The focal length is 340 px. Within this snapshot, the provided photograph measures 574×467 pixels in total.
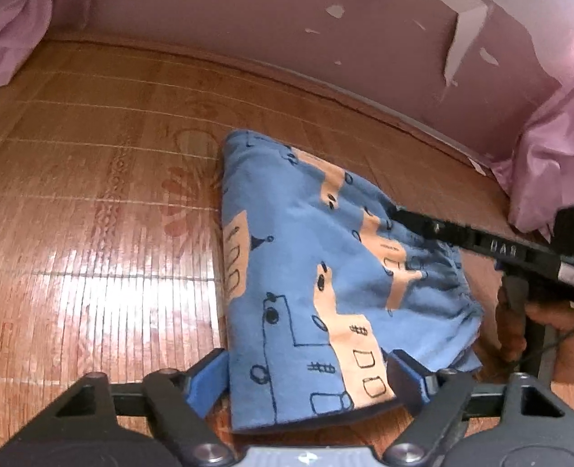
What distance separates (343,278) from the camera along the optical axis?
0.596ft

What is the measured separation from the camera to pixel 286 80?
45.0 centimetres

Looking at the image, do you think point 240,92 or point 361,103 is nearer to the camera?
point 240,92

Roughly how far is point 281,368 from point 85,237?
133 millimetres

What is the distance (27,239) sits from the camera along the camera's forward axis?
149 millimetres

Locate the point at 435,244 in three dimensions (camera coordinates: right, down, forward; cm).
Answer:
(11.7, 0.7, 24.6)

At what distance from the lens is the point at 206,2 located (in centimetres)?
40.1

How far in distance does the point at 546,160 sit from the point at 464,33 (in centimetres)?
30.3

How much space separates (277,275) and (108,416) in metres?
0.107

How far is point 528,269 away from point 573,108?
0.650 m

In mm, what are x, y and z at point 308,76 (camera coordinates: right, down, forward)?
(32, -270, 530)

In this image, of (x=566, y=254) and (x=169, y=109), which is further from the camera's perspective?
(x=169, y=109)

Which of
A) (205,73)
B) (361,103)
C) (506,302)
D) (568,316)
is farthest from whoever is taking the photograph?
(361,103)

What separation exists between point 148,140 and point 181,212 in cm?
8.3

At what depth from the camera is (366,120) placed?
0.495 meters

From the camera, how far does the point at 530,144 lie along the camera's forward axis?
0.538 metres

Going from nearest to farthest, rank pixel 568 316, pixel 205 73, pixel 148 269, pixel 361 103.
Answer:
pixel 148 269
pixel 568 316
pixel 205 73
pixel 361 103

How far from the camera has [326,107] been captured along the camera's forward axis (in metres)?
0.454

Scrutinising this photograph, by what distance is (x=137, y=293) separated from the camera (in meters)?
0.162

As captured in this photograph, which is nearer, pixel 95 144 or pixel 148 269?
pixel 148 269

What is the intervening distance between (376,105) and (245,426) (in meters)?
0.599

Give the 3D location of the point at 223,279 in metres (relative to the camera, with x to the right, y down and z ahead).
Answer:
(-0.037, 0.027, 0.194)

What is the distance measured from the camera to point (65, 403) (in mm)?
68
